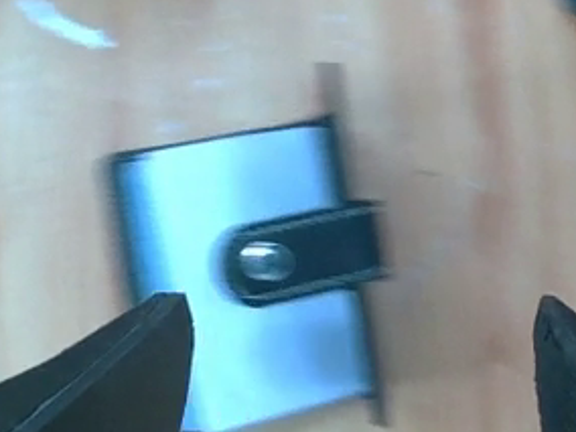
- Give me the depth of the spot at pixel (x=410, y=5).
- 33.6 centimetres
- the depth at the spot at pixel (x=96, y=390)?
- 10.8 centimetres
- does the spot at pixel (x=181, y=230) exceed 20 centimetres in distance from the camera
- yep
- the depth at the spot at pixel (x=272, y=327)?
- 29.4 centimetres
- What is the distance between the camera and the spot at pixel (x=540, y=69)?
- 33.2 centimetres
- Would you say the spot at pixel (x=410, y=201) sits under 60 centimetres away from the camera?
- yep
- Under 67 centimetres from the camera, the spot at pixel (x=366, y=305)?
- yep
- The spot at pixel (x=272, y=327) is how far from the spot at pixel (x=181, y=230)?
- 4.4 centimetres
